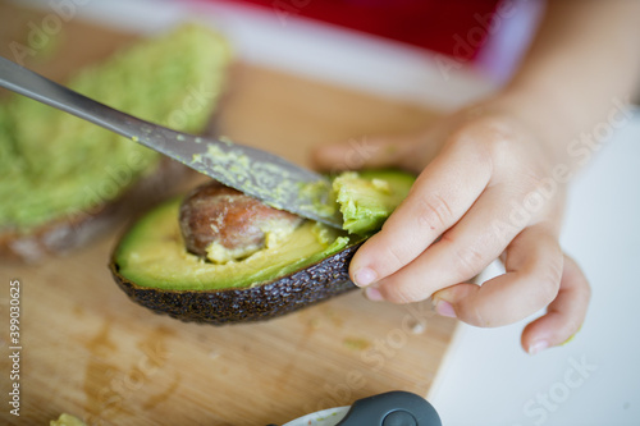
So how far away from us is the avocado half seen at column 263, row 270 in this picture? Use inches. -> It's roughly 8.3 in from the lens.
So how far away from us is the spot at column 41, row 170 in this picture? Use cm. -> Approximately 28.9 cm.
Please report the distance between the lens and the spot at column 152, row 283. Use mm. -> Somewhere near 219 mm.
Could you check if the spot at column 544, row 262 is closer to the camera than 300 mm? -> yep
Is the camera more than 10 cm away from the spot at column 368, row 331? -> yep
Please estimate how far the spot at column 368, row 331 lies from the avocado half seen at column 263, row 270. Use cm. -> Estimated: 5.8 cm.
